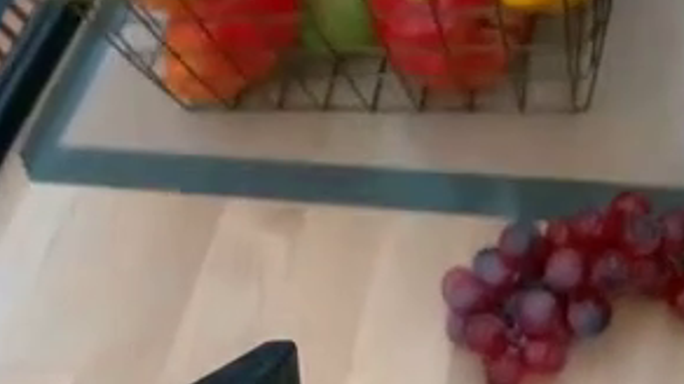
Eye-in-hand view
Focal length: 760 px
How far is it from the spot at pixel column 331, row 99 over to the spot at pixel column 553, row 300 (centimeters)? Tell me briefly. About 19.7 cm apart.
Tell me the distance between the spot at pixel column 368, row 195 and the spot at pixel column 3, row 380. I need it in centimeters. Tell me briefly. Straight line: 20.8 cm.
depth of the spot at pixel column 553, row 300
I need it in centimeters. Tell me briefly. 30.3 cm or so.
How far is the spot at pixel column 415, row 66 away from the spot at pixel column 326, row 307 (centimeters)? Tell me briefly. Around 12.9 cm.
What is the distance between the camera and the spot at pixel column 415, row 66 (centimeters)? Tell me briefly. 38.7 cm from the camera.
